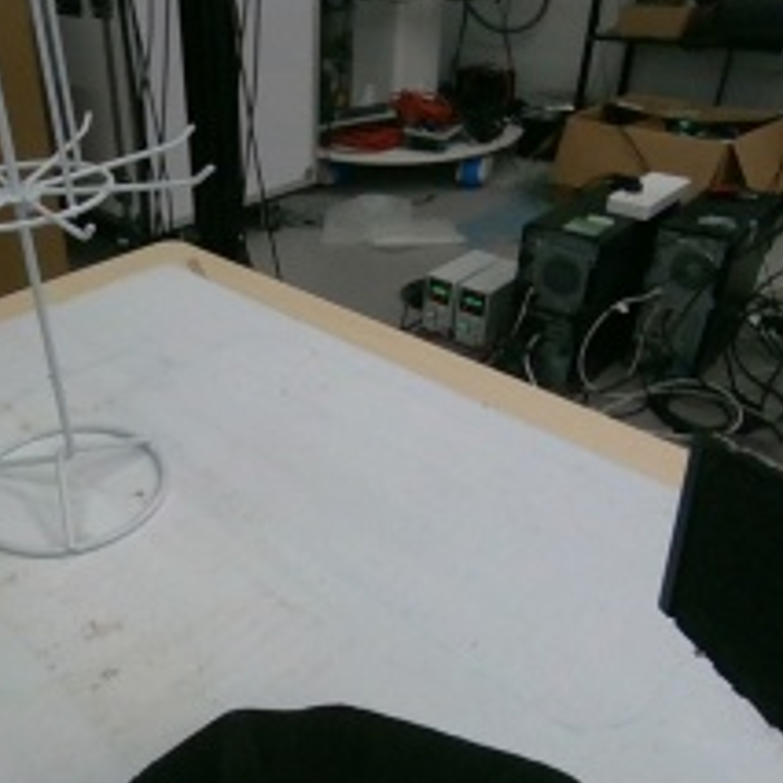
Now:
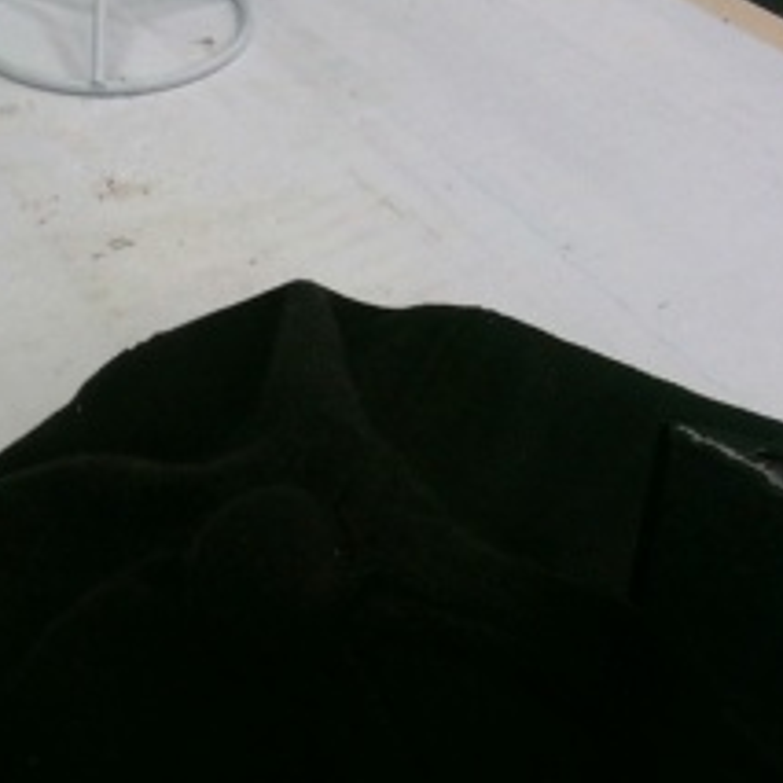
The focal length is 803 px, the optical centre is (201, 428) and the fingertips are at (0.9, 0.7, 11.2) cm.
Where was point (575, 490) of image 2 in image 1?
out of view
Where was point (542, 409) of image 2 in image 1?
[386, 774]
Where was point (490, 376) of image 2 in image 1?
[354, 757]
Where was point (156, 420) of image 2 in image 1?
out of view
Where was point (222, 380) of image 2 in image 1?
out of view
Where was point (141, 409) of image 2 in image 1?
out of view
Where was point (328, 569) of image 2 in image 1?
out of view
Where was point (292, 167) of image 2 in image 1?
[214, 587]
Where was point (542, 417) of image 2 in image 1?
[387, 779]
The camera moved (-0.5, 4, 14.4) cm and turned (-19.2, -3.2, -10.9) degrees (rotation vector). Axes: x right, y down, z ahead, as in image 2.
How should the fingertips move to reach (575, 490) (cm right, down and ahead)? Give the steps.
In image 1: out of view, so can't triangulate
Depth: about 16.2 cm
Right of the camera = (x - centre x) * depth / focal length = (575 - 201) * 16.2 / 803 = 7.5 cm
Down from the camera = (y - centre y) * depth / focal length = (490 - 428) * 16.2 / 803 = 1.3 cm
From the fingertips = (right, down, depth) - fingertips = (7.5, 1.3, 16.2) - (0.9, 0.7, 11.2) = (6.6, 0.6, 5.0) cm
Between the fingers? no
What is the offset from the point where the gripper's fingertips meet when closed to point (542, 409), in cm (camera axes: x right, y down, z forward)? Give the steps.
In image 1: (386, 774)
Lens distortion: small
With the camera's turn undone = (386, 774) rotated by (19.2, 3.2, 10.9) degrees = (376, 519)
Shift in x = 376 - 542 = -166 px
Pixels from centre = 376 - 201 = 175 px
Depth = (focal length * move right - pixels from centre * move ahead) / shift = (803 * (-0.5) - 175 * 14.4) / (-166) = (-401.5 - 2520) / (-166) = -2921.5 / (-166) = 17.6 cm
Right of the camera = (x - centre x) * depth / focal length = (542 - 201) * 17.6 / 803 = 7.5 cm
Down from the camera = (y - centre y) * depth / focal length = (409 - 428) * 17.6 / 803 = -0.4 cm
From the fingertips = (right, down, depth) - fingertips = (7.5, -0.4, 17.6) - (0.9, 0.7, 11.2) = (6.6, -1.1, 6.4) cm
Between the fingers? no
